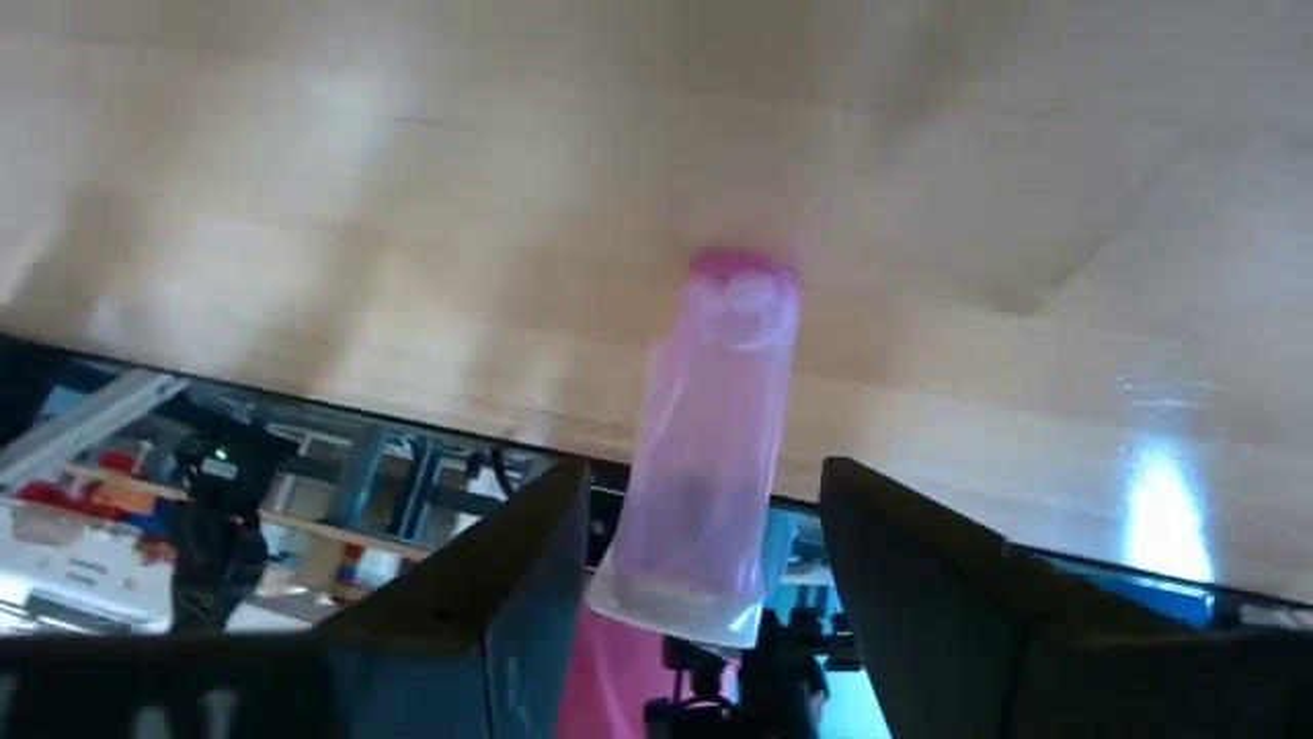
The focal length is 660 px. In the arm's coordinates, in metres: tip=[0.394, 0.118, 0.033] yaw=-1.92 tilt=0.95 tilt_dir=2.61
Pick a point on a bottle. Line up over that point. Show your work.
Bottle: at (708, 440)
Spot straight below the gripper: (716, 477)
Offset right in the image ≈ -0.002 m
Offset up in the image ≈ -0.003 m
Image right, in the arm's axes = (cos(yaw), sin(yaw)) = (cos(-1.92), sin(-1.92)) = (-0.342, -0.940)
Image up, in the arm's axes = (-sin(yaw), cos(yaw)) = (0.940, -0.342)
Move = offset right * image right + offset up * image up = -0.002 * (-0.342, -0.940) + (-0.003) * (0.940, -0.342) = (-0.002, 0.003) m
New position = tip + move = (0.394, 0.118) + (-0.002, 0.003) = (0.392, 0.121) m
Distance to move = sqrt((-0.002)^2 + 0.003^2) = 0.004 m
Lined up already (within 0.02 m)? 0.004 < 0.02, so yes
